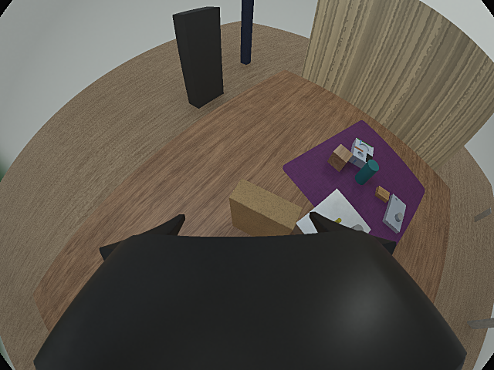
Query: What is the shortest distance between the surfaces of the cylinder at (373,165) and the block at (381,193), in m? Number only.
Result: 0.042
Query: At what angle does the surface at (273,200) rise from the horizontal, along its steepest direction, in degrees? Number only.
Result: 0
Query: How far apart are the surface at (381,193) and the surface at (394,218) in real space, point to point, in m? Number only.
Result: 0.082
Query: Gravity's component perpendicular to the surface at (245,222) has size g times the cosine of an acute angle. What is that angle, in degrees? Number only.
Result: 90
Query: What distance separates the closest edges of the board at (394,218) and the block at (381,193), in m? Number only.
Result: 0.010
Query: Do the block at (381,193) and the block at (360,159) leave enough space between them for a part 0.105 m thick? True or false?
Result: false
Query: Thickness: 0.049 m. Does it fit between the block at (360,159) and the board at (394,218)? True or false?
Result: true
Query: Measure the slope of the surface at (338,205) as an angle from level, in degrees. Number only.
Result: 0
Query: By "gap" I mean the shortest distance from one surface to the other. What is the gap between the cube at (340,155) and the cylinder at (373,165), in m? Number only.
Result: 0.042
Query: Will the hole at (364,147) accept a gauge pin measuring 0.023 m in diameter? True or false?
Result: true
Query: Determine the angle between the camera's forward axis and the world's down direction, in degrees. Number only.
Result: 28
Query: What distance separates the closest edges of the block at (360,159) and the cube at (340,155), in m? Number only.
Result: 0.015
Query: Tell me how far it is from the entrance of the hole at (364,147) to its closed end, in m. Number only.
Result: 0.006
